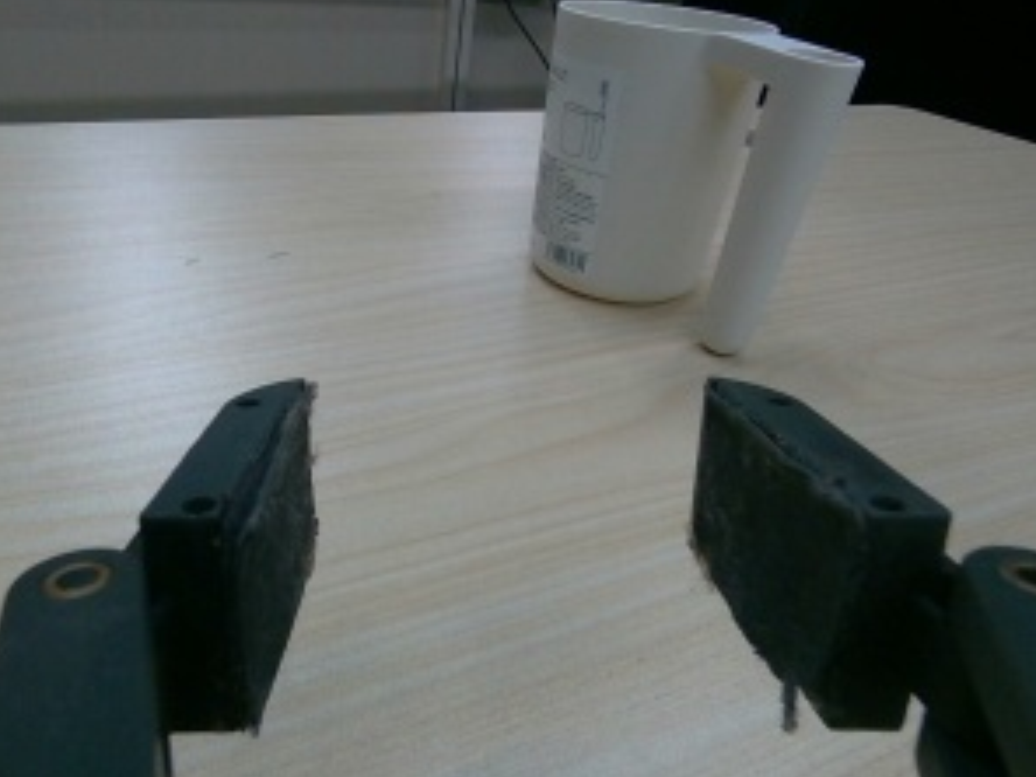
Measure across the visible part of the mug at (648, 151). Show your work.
Real size ≈ 8.8 cm
Opposite edges: (547, 113), (799, 209)
Size in the image = √((799 − 547)² + (209 − 113)²) = 270 px
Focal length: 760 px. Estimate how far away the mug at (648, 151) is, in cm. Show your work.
Depth = focal length × real size ÷ size in the image = 760 × 8.8 ÷ 270 = 24.8 cm
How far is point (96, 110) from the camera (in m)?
1.347
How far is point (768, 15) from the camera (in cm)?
124.8
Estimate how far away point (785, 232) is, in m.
0.227
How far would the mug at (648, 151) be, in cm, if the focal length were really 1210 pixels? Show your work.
Depth = focal length × real size ÷ size in the image = 1210 × 8.8 ÷ 270 = 39.4 cm
